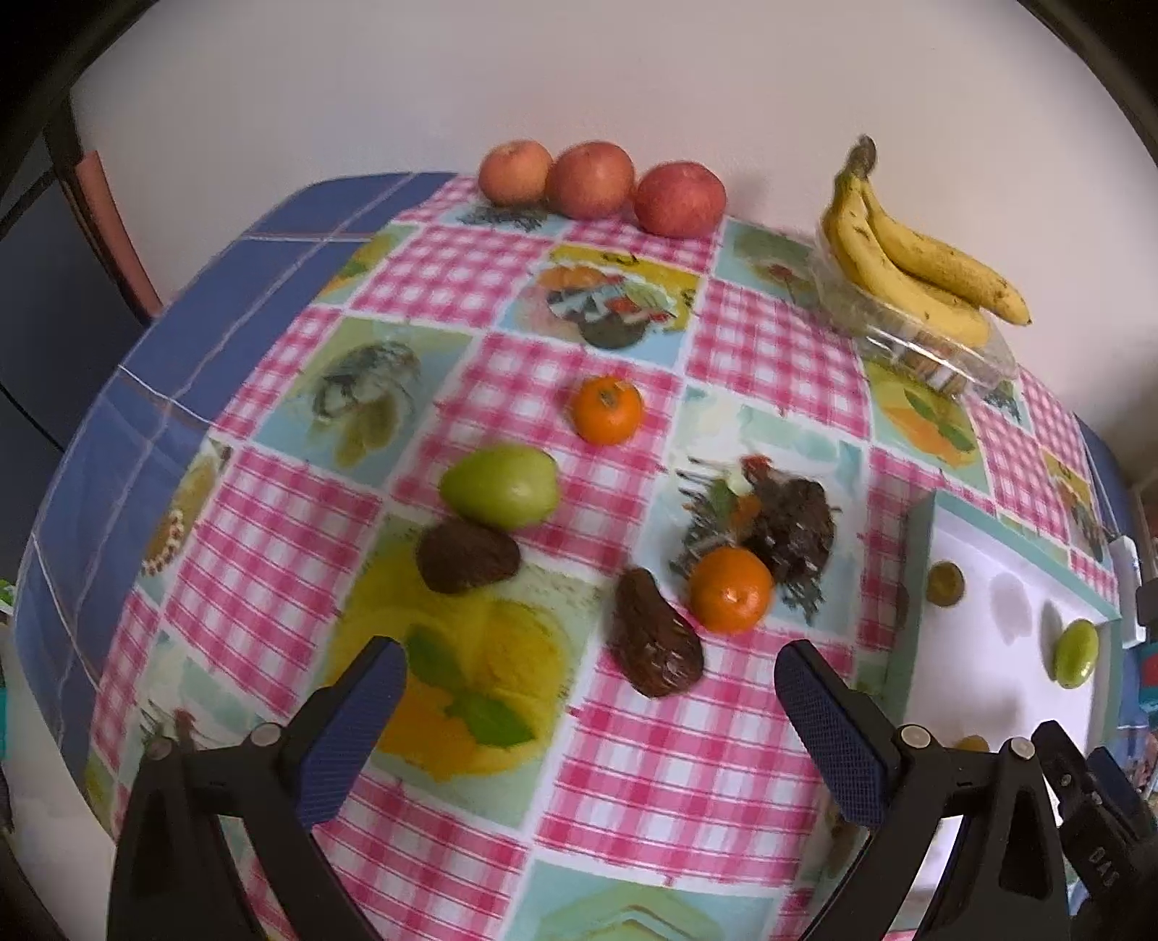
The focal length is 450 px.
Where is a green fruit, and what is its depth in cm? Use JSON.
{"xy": [501, 486], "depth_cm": 17.8}
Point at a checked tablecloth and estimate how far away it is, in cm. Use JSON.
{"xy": [695, 761], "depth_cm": 16.1}
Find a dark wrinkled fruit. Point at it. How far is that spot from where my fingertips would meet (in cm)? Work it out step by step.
Where the fingertips would meet: pixel (585, 625), depth ≈ 13.1 cm
Dark wrinkled fruit: pixel (656, 638), depth ≈ 15.8 cm
Ahead = object depth − fingertip depth = 15.8 − 13.1 = 2.7 cm
Right of the fingertips ≈ 2.6 cm
Down from the fingertips ≈ 1.2 cm
Total distance = √(ahead² + right² + down²) = √(2.7² + 2.6² + 1.2²) = 3.9 cm
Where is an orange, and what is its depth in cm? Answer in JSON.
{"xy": [729, 591], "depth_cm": 16.6}
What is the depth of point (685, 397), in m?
0.24
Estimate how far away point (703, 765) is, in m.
0.16
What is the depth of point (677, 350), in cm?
25.2
